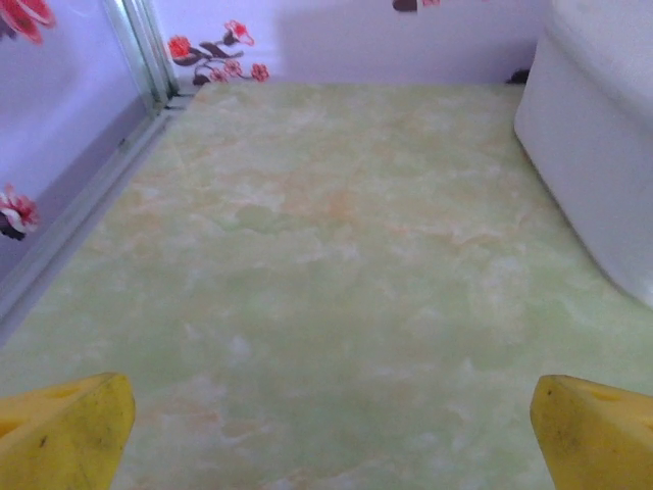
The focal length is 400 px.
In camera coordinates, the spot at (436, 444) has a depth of 172 millimetres.
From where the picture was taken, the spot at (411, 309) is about 220 millimetres away.
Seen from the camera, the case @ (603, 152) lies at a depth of 219 millimetres.
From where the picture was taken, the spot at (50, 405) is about 74 millimetres away.
